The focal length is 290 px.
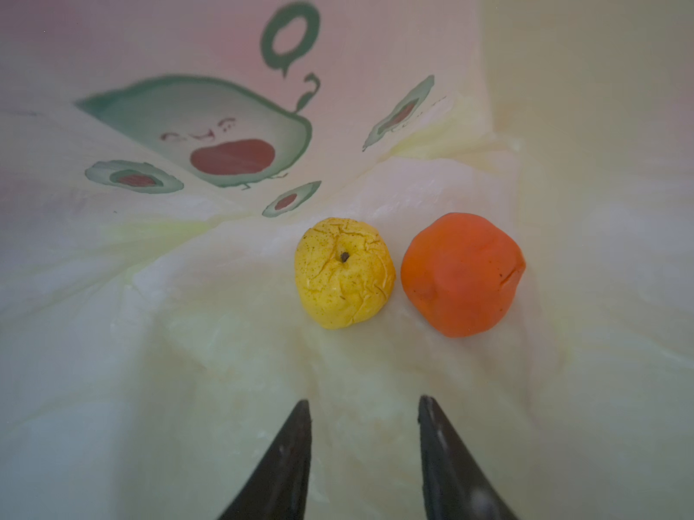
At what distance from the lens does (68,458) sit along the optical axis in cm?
19.3

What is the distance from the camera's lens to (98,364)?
0.229m

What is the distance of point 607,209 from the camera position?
26.2cm

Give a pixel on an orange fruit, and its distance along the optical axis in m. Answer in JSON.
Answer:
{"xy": [461, 274], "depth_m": 0.168}

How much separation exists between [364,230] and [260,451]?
143 mm

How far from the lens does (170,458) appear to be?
0.185 meters

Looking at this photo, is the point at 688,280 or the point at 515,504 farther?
the point at 688,280

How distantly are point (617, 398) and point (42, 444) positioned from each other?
36.2 centimetres

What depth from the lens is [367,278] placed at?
0.186 meters

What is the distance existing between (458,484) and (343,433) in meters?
0.129

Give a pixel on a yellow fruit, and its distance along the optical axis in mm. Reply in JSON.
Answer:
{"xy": [345, 272], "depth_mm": 185}

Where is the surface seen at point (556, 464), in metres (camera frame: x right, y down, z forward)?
(0.116, 0.105, 0.157)

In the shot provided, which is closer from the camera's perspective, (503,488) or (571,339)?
(503,488)

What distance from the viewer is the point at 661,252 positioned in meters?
0.228

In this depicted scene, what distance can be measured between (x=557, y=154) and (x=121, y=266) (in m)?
0.473

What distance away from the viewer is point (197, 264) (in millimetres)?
277

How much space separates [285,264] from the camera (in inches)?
10.40

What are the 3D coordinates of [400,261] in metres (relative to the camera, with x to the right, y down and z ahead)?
(0.047, 0.001, 0.252)

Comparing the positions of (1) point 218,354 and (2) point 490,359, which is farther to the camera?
(1) point 218,354
